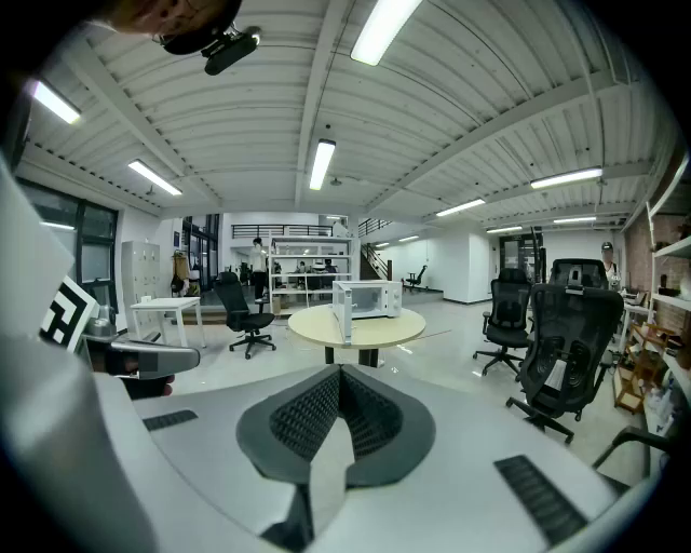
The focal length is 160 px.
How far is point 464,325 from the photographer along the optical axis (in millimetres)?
2912

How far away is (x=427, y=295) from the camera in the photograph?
204.55 inches

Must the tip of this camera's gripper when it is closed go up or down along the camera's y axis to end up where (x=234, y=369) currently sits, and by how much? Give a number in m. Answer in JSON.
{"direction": "down", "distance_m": 0.965}

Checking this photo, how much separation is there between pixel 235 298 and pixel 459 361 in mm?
3200

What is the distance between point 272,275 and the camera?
132.60 inches

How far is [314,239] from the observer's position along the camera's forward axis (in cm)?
365.9

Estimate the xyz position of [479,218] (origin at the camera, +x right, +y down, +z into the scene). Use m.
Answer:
(4.550, -2.201, 4.231)

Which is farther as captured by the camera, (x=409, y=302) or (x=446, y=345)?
(x=409, y=302)

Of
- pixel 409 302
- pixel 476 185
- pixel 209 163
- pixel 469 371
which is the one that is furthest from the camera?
pixel 409 302

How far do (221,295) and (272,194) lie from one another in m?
2.775

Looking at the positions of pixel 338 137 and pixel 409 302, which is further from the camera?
pixel 409 302

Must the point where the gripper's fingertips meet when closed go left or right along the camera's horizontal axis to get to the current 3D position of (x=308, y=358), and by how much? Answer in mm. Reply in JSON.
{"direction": "left", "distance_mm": 442}

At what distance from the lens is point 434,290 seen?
5.634m

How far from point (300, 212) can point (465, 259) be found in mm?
5247

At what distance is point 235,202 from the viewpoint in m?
3.454

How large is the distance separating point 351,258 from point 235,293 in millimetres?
2904

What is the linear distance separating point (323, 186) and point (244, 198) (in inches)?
79.17

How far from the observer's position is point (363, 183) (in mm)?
2624

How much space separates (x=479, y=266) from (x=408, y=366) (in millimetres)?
5085

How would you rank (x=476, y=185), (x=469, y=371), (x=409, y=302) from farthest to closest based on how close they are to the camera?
(x=409, y=302) → (x=476, y=185) → (x=469, y=371)

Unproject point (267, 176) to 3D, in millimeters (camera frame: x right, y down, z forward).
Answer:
(-1438, -2094, 2644)

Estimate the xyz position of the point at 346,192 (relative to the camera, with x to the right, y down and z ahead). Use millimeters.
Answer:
(94, -2200, 3576)

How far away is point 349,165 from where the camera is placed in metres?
2.512

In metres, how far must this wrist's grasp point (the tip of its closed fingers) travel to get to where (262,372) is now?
2.053

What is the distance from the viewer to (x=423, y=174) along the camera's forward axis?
2321 mm

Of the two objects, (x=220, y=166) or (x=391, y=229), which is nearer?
(x=220, y=166)

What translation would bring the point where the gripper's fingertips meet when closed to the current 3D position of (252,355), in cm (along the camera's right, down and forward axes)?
(-123.9, 92.5, 189.4)
